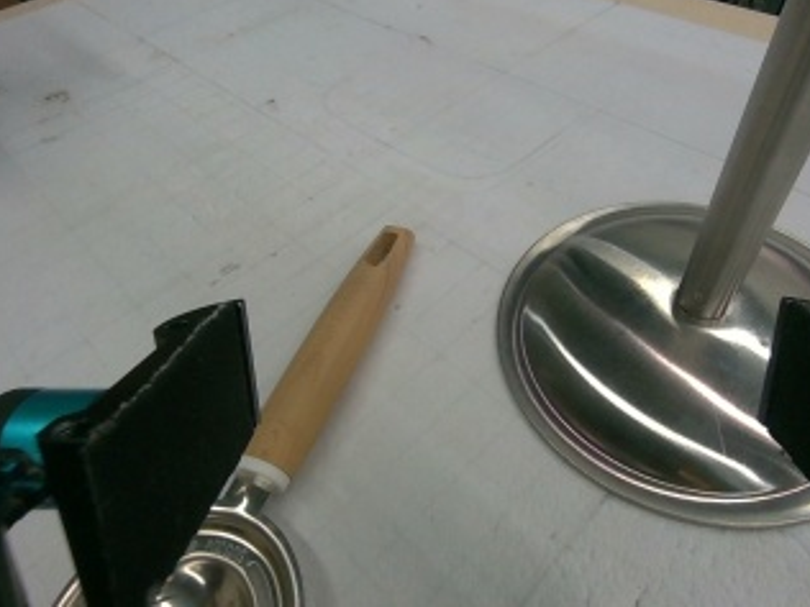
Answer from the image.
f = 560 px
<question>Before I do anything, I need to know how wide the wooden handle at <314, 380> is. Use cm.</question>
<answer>2.0cm</answer>
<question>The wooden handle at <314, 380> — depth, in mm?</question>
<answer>191mm</answer>
